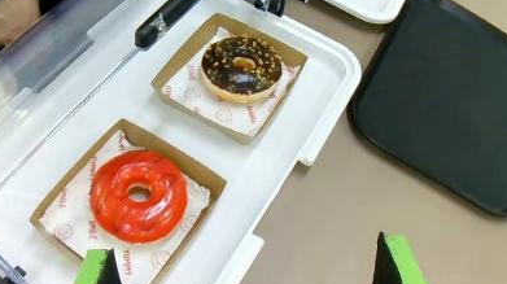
Does dragging the donut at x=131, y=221 rightward take it away from the middle of the image?
no
Would lifting the donut straight up in the picture leave it on the right side of the image?
no
If x were measured leftward from the right edge, which of the black tray at x=449, y=95 and the image centre would have the higher x, the centre or the object?
the centre
